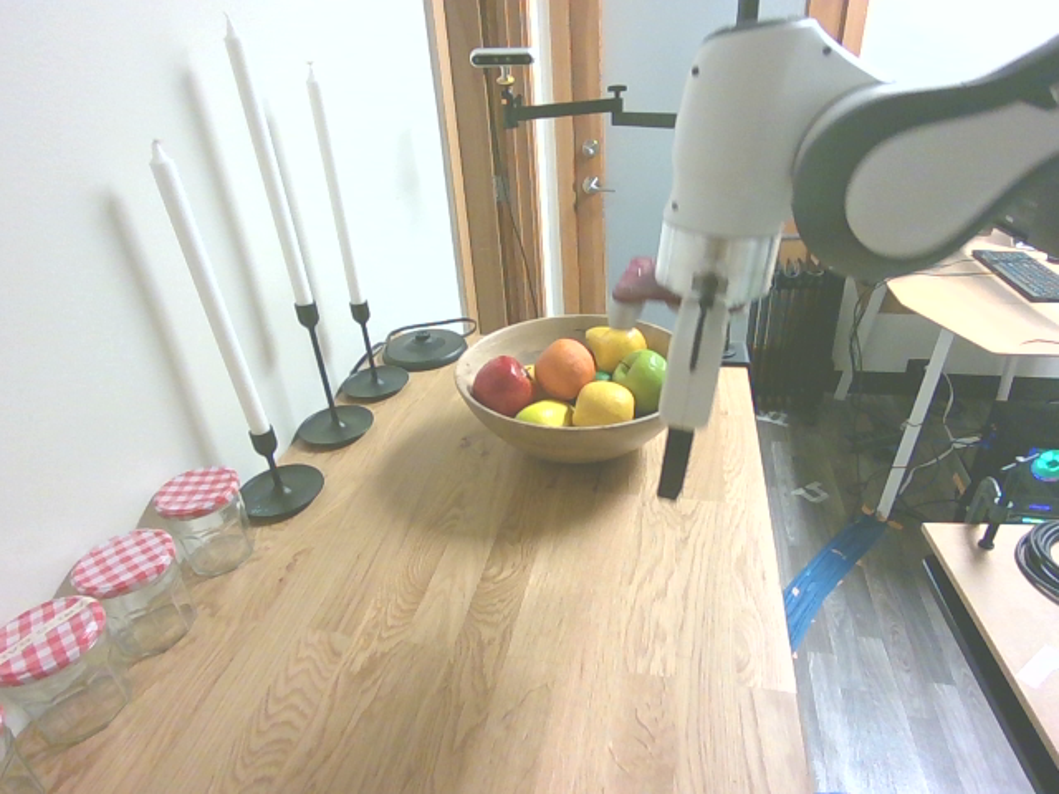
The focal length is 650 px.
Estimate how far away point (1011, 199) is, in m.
0.323
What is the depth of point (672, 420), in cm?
45.0
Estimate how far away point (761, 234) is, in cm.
44.0
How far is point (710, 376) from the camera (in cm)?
43.0
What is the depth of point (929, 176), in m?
0.318
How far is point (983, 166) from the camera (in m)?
0.316
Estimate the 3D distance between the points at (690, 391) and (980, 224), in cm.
18.2
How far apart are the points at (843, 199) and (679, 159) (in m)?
0.133
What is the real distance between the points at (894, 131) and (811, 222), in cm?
5.8
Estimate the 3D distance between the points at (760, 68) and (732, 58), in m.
0.018
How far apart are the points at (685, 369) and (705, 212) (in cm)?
10.8
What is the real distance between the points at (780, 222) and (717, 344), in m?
0.101
